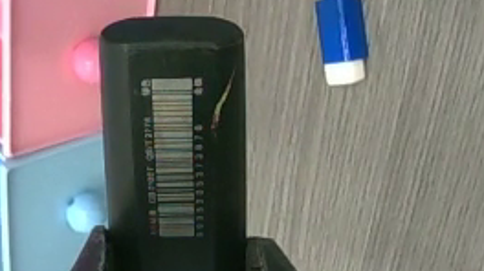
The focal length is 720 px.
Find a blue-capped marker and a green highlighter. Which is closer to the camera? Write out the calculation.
Blue-capped marker: pixel (340, 10), depth ≈ 24.8 cm
Green highlighter: pixel (173, 70), depth ≈ 11.6 cm
Comparison: 11.6 < 24.8
Closer to the camera: green highlighter
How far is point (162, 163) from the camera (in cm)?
12.4
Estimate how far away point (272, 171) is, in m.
0.300
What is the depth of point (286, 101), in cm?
28.6
